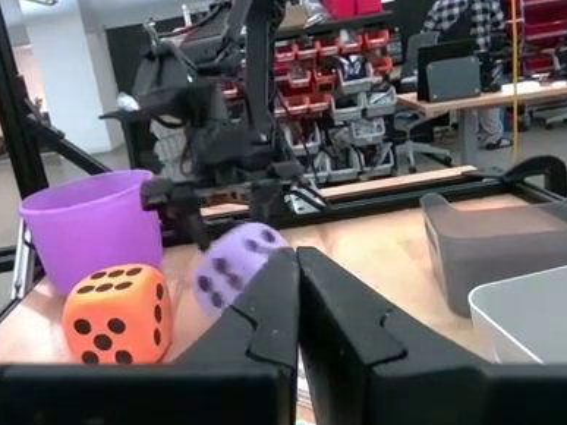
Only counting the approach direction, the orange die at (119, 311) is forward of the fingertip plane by 26 centimetres.
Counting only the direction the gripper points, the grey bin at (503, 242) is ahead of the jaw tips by 27 centimetres.
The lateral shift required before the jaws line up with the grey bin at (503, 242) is 21 centimetres to the right.
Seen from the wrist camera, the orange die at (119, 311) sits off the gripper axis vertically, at 20 centimetres down.
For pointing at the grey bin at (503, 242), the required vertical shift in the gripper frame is down.
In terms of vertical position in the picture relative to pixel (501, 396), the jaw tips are further up.
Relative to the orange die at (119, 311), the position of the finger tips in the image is higher.
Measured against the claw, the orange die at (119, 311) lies left.
